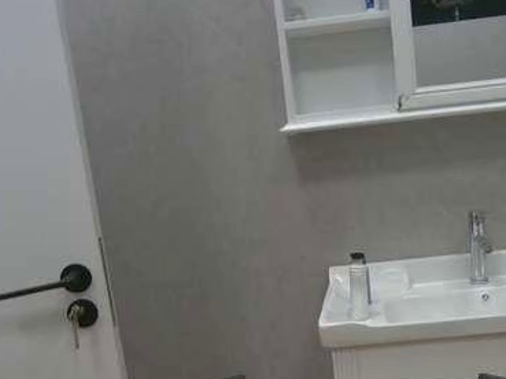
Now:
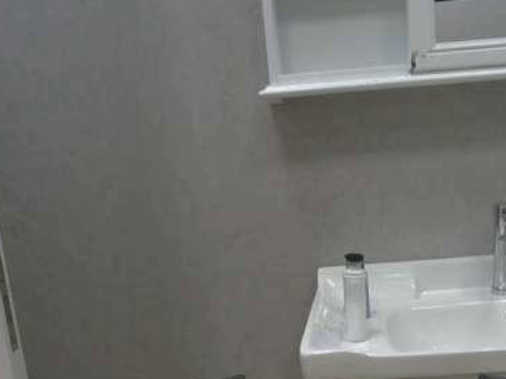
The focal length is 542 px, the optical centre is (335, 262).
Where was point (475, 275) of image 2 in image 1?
[455, 269]
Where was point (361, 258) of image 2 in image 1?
[362, 256]
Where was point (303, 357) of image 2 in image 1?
[321, 328]
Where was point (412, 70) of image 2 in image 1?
[399, 109]
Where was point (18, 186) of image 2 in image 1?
hidden
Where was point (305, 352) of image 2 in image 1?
[322, 324]
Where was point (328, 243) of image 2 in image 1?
[336, 247]
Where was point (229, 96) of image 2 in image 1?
[254, 131]
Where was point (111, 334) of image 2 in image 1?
[161, 325]
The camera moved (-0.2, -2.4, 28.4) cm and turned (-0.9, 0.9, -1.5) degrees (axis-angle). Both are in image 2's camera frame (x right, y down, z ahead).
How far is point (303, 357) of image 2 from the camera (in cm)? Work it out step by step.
Same point in image 1: (321, 328)
Lens distortion: small
Corrected for the turn = (321, 328) rotated by (0.9, -0.9, 1.5) degrees = (311, 319)
Shift in y = 319 - 357 = -38 px
Pixels from centre = 319 - 262 = 57 px
Depth = (focal length · move down - pixels from centre · move ahead) / shift = (542 · (-2.4) - 57 · 28.4) / (-38) = (-1300.8 - 1618.8) / (-38) = -2919.6 / (-38) = 76.8 cm
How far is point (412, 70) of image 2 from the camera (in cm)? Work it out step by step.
Same point in image 1: (399, 109)
Lens distortion: small
Corrected for the turn = (399, 109) rotated by (0.9, -0.9, 1.5) degrees = (395, 102)
Shift in y = 102 - 70 = 32 px
Pixels from centre = 102 - 262 = -160 px
Depth = (focal length · move down - pixels from centre · move ahead) / shift = (542 · (-2.4) - (-160) · 28.4) / 32 = (-1300.8 - (-4544)) / 32 = 3243.2 / 32 = 101.3 cm
